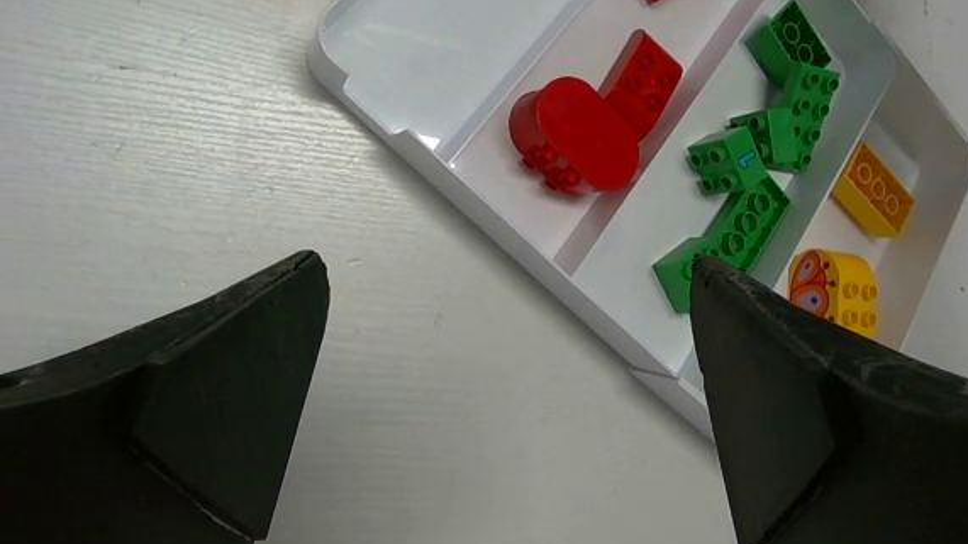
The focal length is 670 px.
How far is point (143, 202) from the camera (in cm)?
26.8
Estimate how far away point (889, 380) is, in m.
0.08
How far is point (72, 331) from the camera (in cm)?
25.4
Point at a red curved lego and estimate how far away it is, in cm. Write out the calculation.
Pixel: (570, 136)
Edges: (529, 94), (618, 189)
Size in the image = √((618 − 529)² + (189 − 94)²) = 130 px
Real size ≈ 6.4 cm
Depth = focal length × real size / size in the image = 670 × 6.4 / 130 = 33.0 cm
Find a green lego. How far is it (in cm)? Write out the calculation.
Pixel: (724, 158)
Edges: (696, 173), (759, 151)
Size in the image = √((759 − 696)² + (173 − 151)²) = 67 px
Real size ≈ 3.7 cm
Depth = focal length × real size / size in the image = 670 × 3.7 / 67 = 37.0 cm
